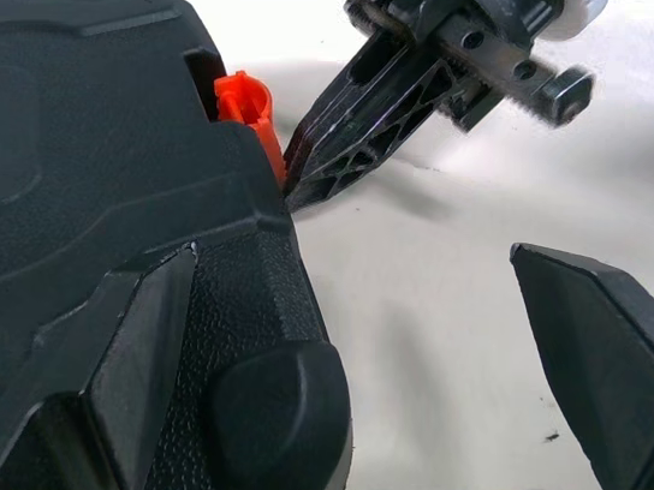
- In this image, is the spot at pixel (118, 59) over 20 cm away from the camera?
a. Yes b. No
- b
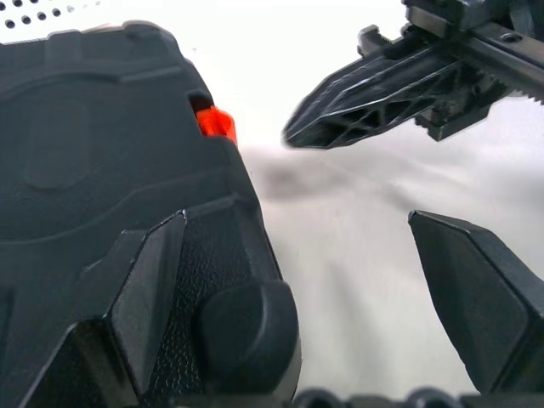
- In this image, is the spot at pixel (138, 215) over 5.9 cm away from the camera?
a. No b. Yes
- b
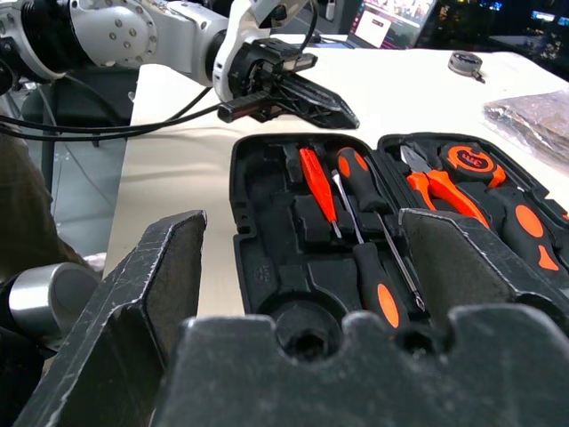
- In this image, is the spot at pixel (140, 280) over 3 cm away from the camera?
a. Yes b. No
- a
